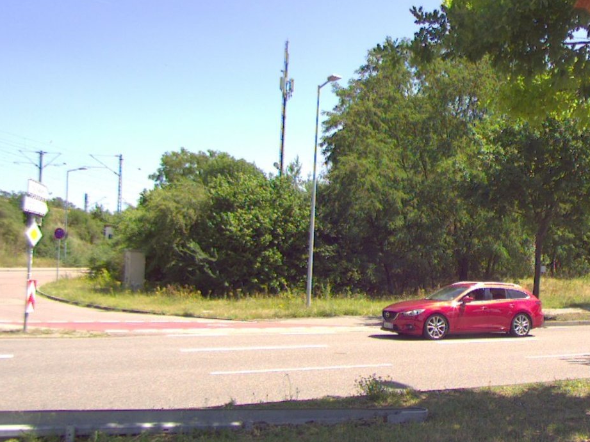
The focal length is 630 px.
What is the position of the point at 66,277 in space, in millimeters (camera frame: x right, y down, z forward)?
(-11229, 2839, 34655)

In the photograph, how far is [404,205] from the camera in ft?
99.3

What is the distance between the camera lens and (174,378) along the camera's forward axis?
29.3 ft

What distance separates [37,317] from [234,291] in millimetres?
10031

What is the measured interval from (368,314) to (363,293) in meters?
6.82

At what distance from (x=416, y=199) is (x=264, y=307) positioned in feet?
35.8

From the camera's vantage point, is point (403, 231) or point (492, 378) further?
point (403, 231)

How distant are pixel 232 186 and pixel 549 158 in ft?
46.7

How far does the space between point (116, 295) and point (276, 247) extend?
22.4ft

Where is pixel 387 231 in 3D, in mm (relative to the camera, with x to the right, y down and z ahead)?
(5071, 493, 34391)

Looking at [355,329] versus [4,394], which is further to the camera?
[355,329]

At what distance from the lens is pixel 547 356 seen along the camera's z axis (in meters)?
10.9

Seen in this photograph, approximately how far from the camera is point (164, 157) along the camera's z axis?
49.7 m

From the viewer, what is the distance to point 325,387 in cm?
800

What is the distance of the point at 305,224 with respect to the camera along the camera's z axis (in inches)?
1138

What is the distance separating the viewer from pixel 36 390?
27.0 feet

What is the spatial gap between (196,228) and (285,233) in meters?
3.96

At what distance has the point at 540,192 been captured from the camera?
21301 mm

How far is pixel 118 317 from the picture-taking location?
2040 cm

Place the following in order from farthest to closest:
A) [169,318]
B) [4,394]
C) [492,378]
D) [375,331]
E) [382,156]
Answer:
[382,156], [169,318], [375,331], [492,378], [4,394]

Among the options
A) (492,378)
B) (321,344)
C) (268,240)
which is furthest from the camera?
(268,240)

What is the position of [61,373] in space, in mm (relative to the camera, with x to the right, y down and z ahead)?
(-3218, 2087, 9556)

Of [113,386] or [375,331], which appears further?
[375,331]
